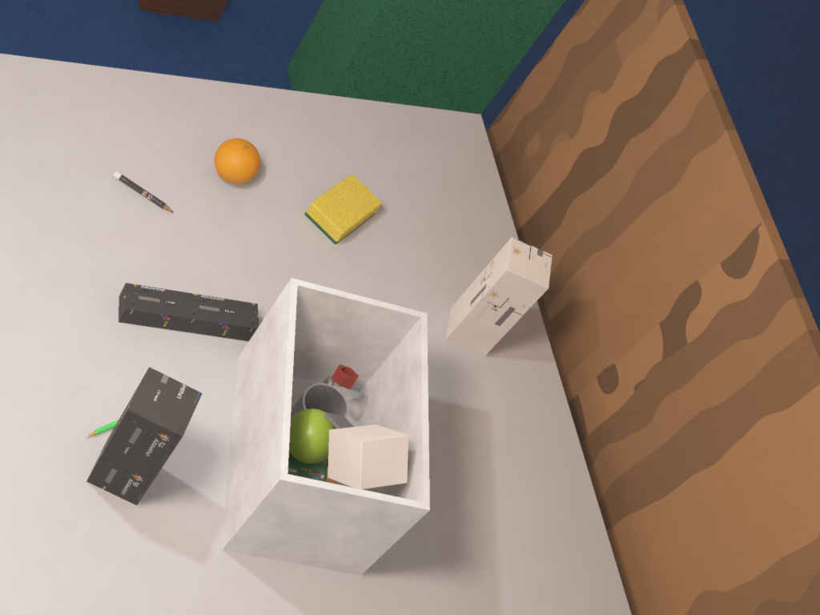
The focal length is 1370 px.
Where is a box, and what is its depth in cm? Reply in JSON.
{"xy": [499, 296], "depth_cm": 206.7}
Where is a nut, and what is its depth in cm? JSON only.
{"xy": [344, 376], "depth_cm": 192.6}
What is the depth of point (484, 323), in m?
2.123
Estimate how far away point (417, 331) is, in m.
1.878
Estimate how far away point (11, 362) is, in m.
1.823
